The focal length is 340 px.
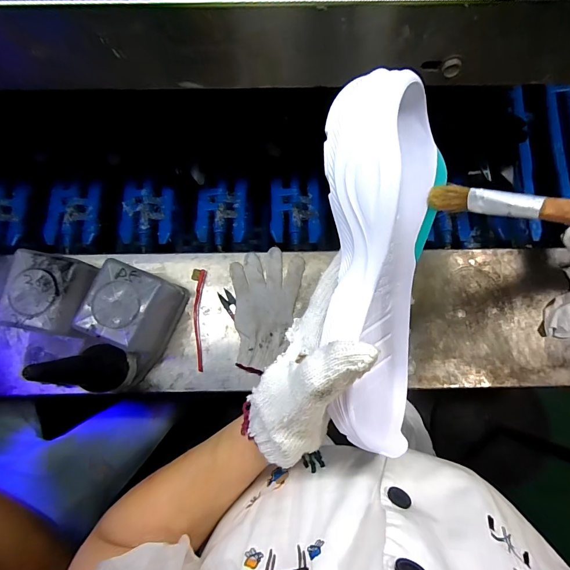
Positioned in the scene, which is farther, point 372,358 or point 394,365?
point 394,365

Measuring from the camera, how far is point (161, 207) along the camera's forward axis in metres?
0.655

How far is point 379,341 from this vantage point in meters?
0.239

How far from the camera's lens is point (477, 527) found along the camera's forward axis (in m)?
0.219

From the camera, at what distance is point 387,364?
24.9 cm

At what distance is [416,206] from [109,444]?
2.592 feet

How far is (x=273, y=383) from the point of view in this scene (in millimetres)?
214

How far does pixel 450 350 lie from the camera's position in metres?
0.552

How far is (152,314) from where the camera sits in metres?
0.498

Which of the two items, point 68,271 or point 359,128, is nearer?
point 359,128

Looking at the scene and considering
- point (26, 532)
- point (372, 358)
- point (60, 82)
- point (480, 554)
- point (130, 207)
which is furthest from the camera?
point (130, 207)

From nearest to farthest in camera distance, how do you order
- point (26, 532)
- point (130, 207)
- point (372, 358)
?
1. point (372, 358)
2. point (26, 532)
3. point (130, 207)

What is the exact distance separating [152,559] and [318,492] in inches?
4.32

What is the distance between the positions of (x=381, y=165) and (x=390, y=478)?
8.93 inches

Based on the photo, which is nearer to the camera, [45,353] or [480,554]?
[480,554]

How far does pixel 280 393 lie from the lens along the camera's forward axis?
0.684 feet

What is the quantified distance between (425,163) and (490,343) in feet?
1.487

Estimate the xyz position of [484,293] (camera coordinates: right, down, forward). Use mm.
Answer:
(346, 15, 570)

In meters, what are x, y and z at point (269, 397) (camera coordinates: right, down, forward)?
(-0.010, 0.072, 0.213)

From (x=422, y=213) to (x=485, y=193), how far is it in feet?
0.132

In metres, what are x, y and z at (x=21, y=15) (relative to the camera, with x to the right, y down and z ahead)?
(-0.177, -0.182, 0.247)

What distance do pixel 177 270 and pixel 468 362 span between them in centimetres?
51.4

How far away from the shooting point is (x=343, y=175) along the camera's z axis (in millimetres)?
180
